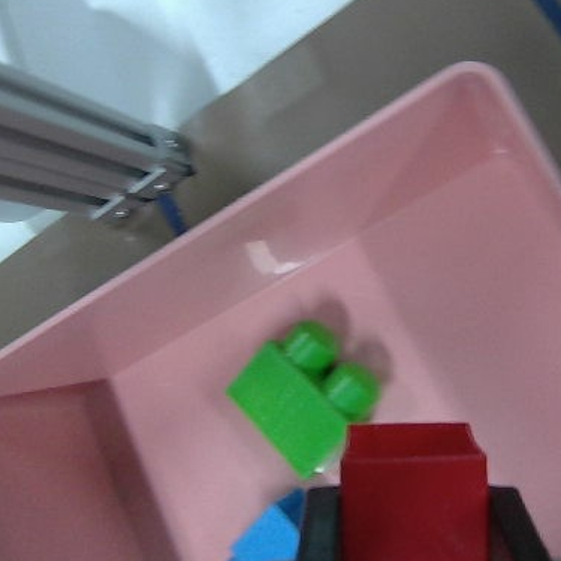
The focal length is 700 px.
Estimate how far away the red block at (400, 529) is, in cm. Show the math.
Physical size ≈ 2.8 cm
Opposite edges: (341, 529), (486, 529)
Apparent size = 486 − 341 = 145 px
Depth = focal length × physical size ÷ apparent size = 700 × 2.8 ÷ 145 = 13.5 cm
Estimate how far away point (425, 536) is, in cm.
13.4
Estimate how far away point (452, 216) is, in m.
0.358
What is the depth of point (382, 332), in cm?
36.7
